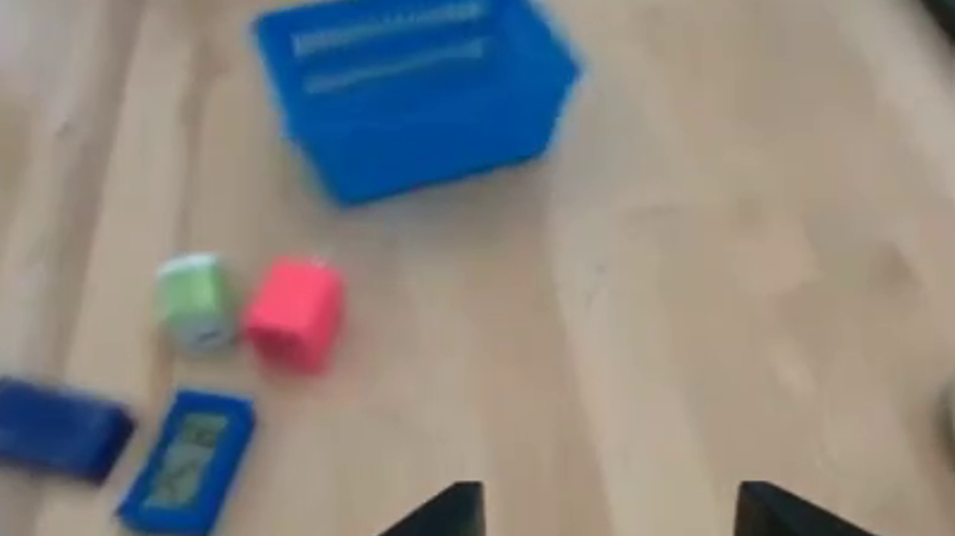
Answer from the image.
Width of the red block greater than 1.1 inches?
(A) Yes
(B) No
A
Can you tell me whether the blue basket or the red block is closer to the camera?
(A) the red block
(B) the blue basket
A
